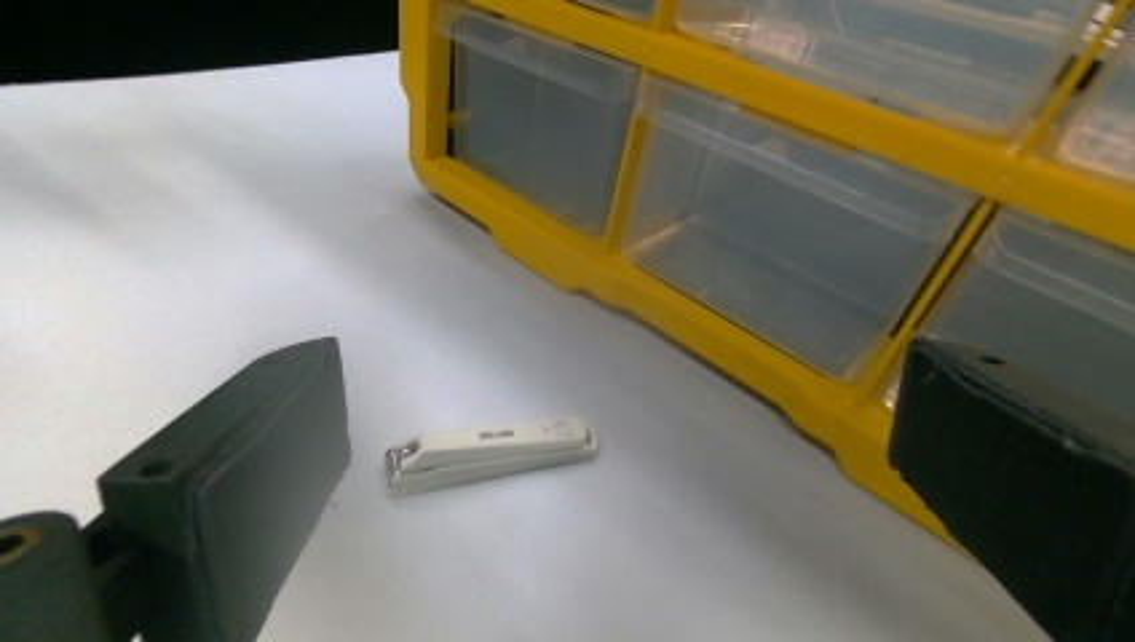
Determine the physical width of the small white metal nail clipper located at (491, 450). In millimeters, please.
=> To fit around the small white metal nail clipper located at (491, 450), the fingers should spread 17 mm.
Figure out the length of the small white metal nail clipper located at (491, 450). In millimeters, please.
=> The real-world length of the small white metal nail clipper located at (491, 450) comes to approximately 69 mm.
